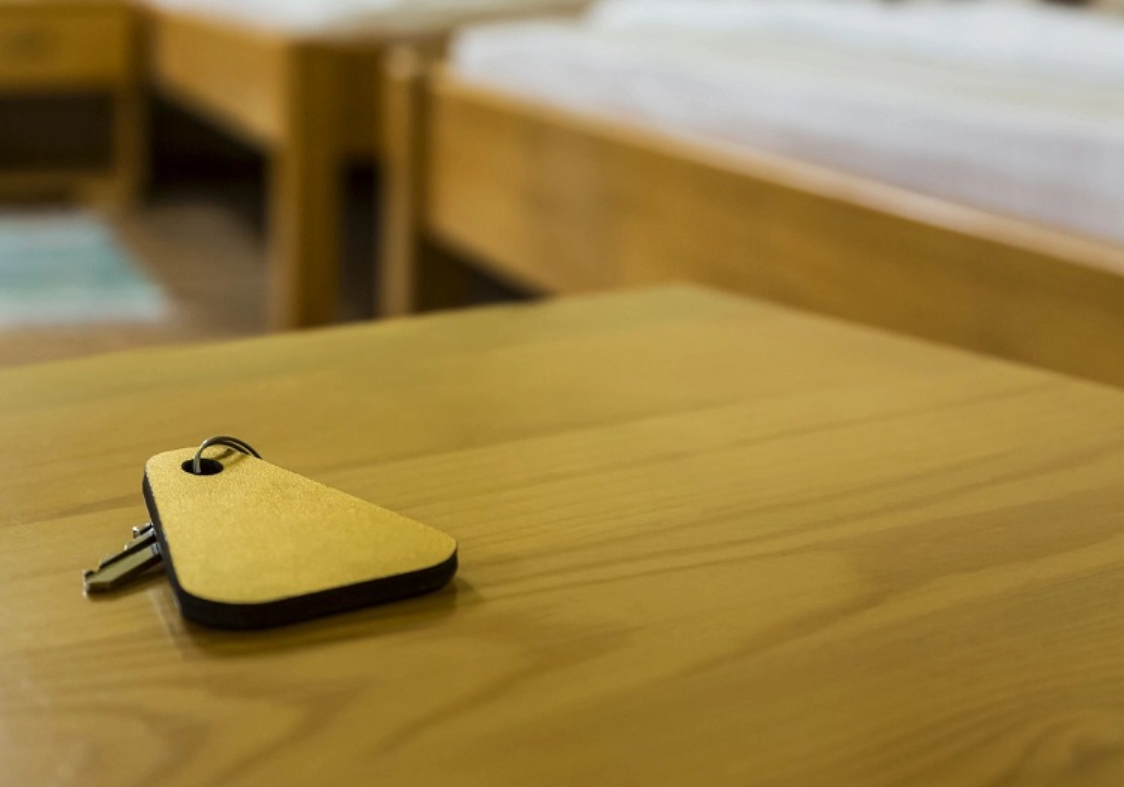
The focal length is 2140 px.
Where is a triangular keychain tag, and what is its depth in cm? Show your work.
Position in the image: (279, 543)
Opposite edges: (150, 513), (450, 576)
Size in the image = sqrt((450 - 150)^2 + (576 - 513)^2) = 307 px
Physical size: about 6.5 cm
Distance from the camera = focal length * physical size / size in the image = 2140 * 6.5 / 307 = 45.3 cm
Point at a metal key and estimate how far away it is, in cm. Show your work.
Position in the image: (125, 562)
Opposite edges: (86, 591), (155, 540)
Size in the image = sqrt((155 - 86)^2 + (591 - 540)^2) = 86 px
Physical size: about 1.8 cm
Distance from the camera = focal length * physical size / size in the image = 2140 * 1.8 / 86 = 44.8 cm
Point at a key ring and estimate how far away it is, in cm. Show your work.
Position in the image: (227, 444)
Opposite edges: (192, 459), (248, 442)
Size in the image = sqrt((248 - 192)^2 + (459 - 442)^2) = 59 px
Physical size: about 1.4 cm
Distance from the camera = focal length * physical size / size in the image = 2140 * 1.4 / 59 = 50.8 cm
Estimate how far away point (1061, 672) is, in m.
0.428
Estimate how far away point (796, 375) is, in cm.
60.9
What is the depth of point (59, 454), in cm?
52.8
